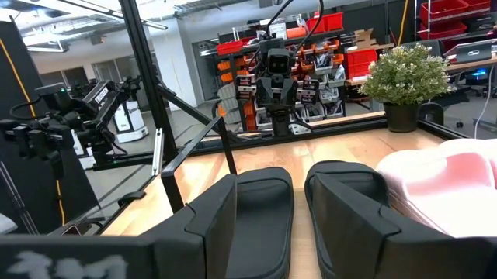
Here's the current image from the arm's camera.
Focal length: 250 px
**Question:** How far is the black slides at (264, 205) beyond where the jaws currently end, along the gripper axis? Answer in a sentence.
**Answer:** Looking down the gripper's axis, the fingertips are behind the black slides at (264, 205) by 18.3 centimeters.

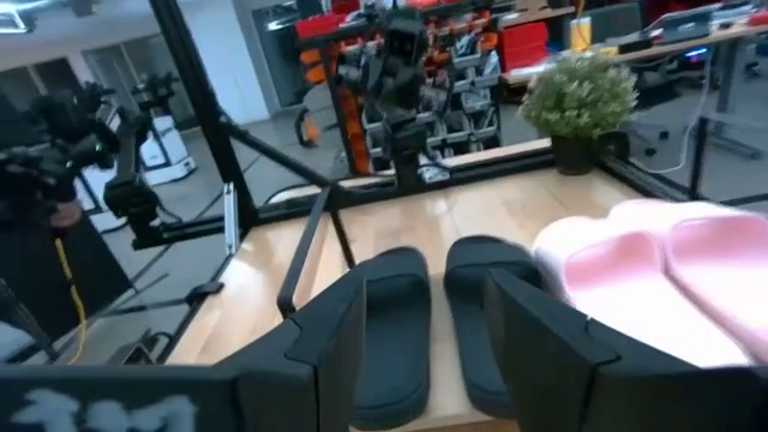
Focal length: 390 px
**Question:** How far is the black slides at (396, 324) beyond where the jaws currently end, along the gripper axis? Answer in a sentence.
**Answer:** Looking down the gripper's axis, the fingertips are behind the black slides at (396, 324) by 22.4 centimeters.

